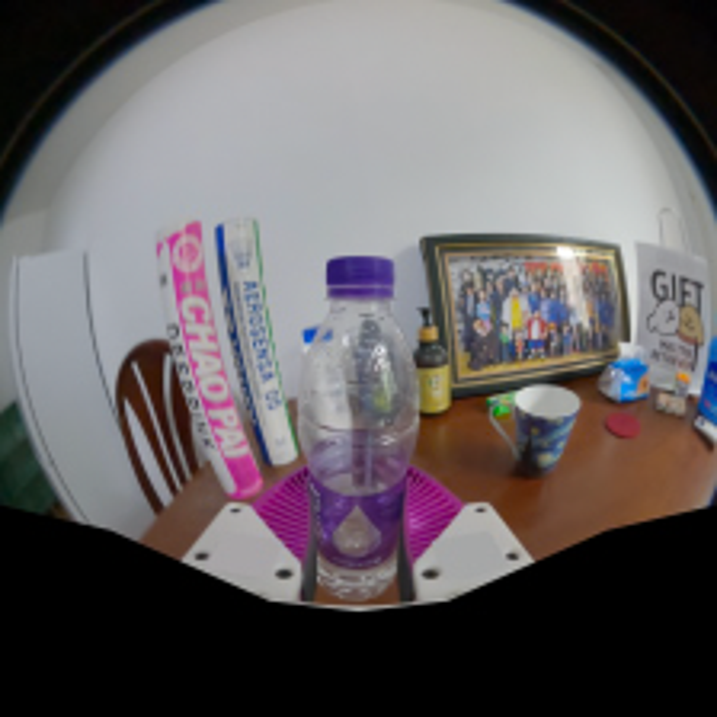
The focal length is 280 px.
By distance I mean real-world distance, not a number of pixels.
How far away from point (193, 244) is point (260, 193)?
39.5 centimetres

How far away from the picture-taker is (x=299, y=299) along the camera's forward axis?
0.624 m

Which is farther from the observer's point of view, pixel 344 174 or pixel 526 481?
pixel 344 174

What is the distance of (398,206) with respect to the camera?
0.564 m

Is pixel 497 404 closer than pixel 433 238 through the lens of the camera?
Yes

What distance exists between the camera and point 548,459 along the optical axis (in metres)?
0.275

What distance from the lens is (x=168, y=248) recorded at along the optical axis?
0.252 m

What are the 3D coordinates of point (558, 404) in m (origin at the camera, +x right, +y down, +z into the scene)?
(0.262, 0.063, 0.297)

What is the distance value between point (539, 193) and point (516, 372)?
48.4 centimetres

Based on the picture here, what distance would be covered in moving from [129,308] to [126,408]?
301 millimetres

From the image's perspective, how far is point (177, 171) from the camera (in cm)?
53.6

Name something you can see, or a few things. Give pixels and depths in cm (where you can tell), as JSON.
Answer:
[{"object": "small dark bottle", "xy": [433, 363], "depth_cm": 48.7}, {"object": "small cup", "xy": [548, 424], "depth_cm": 25.7}, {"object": "wooden table", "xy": [609, 481]}, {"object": "purple cap", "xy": [360, 280]}]

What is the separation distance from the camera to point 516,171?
1.684 feet

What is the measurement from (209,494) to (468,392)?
528mm

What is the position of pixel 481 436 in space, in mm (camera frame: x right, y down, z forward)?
(202, 133, 422)

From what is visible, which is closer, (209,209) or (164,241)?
(164,241)

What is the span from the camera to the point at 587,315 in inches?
20.17

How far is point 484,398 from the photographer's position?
21.79 inches
